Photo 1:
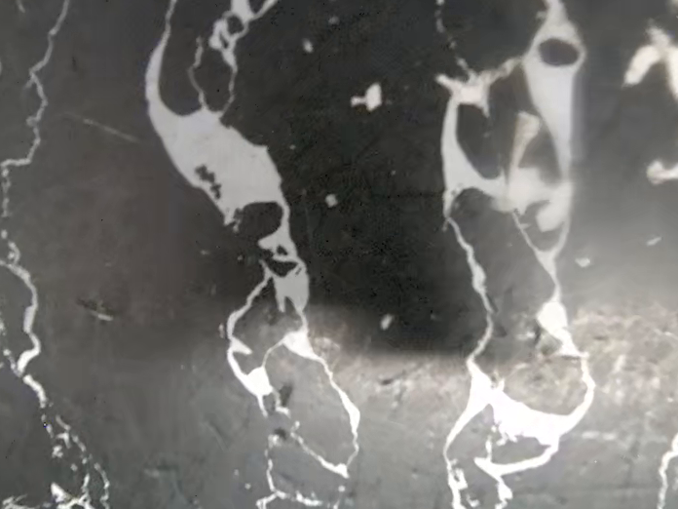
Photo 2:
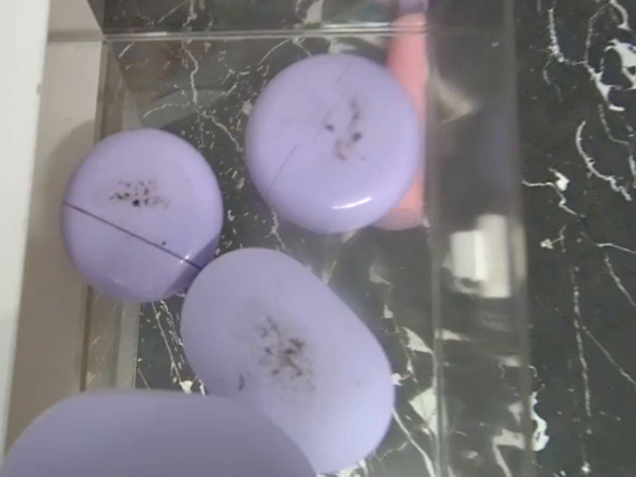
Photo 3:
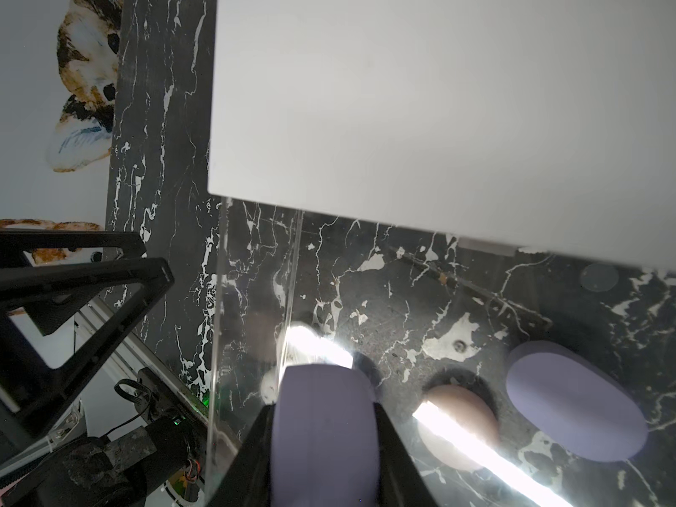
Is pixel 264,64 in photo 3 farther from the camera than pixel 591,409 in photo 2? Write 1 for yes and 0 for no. 0
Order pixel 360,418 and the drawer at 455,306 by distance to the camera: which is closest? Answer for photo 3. pixel 360,418
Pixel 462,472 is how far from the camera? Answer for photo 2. 0.259 metres
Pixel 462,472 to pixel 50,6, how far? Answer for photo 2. 0.251 metres
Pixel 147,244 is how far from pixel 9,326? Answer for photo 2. 0.042 metres
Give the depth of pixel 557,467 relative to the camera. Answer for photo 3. 0.180 metres
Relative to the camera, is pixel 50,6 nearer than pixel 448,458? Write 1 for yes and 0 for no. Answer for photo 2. 1
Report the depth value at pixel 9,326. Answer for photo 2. 0.103 metres
